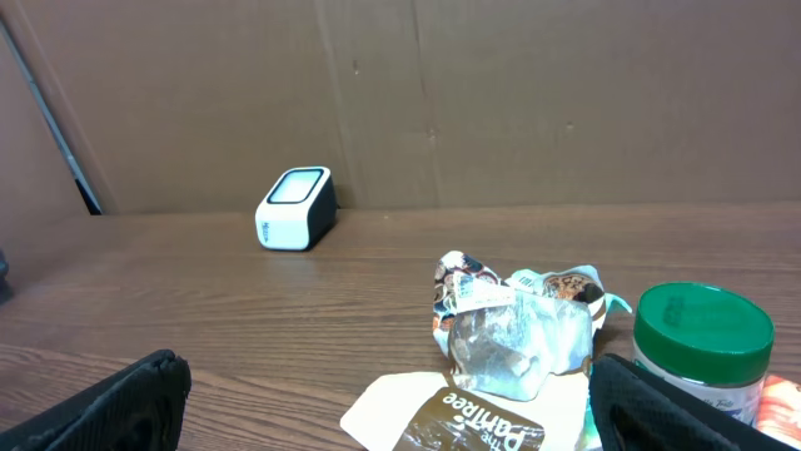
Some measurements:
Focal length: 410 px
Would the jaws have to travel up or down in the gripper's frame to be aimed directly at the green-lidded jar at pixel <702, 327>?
down
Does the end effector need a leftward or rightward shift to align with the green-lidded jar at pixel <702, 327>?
right
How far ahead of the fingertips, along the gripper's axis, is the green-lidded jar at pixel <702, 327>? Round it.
11 cm
